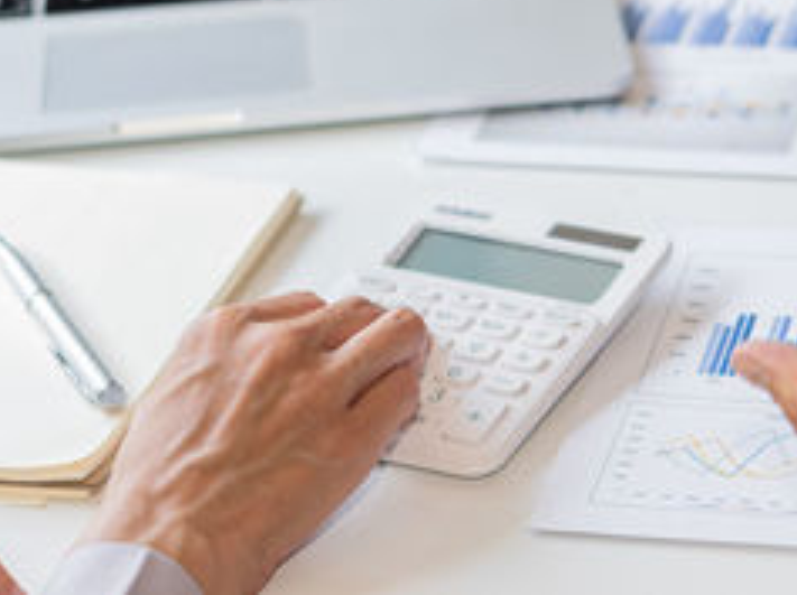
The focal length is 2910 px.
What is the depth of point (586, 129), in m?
1.17
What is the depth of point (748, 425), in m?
0.99
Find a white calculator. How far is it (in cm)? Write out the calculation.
Position in the image: (502, 324)
Edges: (388, 458), (586, 226)
Size in the image = √((586 - 388)² + (458 - 226)²) = 305 px
Real size ≈ 10.8 cm
Distance from the camera = focal length × real size / size in the image = 2910 × 10.8 / 305 = 103.0 cm
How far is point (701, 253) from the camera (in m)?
1.08
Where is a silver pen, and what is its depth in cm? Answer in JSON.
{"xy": [58, 327], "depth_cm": 103.9}
